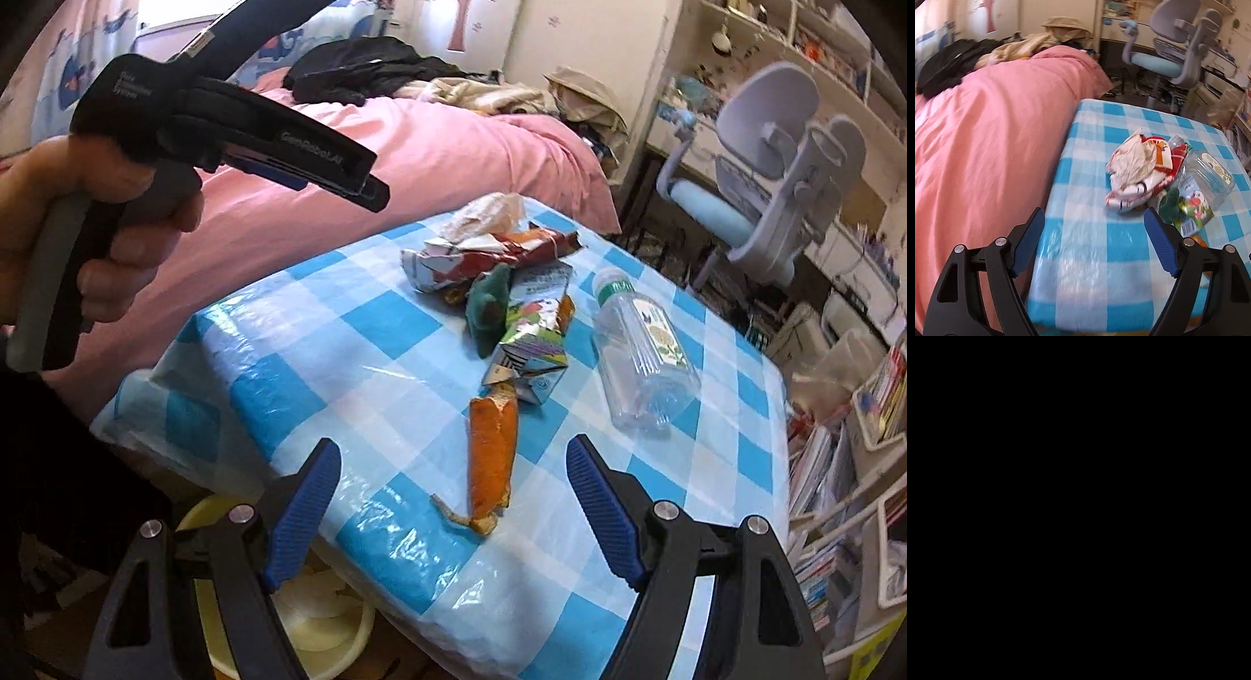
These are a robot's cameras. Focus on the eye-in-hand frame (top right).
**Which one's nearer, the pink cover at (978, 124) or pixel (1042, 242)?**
pixel (1042, 242)

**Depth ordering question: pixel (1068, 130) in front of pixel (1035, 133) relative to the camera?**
no

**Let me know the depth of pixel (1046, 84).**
0.377 m

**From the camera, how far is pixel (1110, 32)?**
0.844 m

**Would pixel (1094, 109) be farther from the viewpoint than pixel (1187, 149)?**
yes

